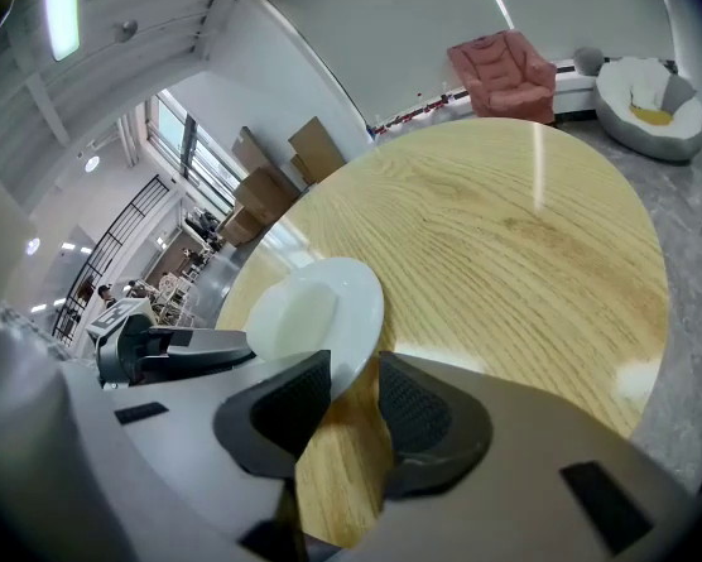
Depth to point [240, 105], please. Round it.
6 feet.
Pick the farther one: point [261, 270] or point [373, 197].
Point [261, 270].
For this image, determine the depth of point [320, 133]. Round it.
6 feet.
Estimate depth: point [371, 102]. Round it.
5 feet.
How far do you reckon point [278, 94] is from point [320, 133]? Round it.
2 feet.
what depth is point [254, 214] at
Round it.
8 feet.
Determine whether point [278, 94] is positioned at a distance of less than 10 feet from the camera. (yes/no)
Yes.
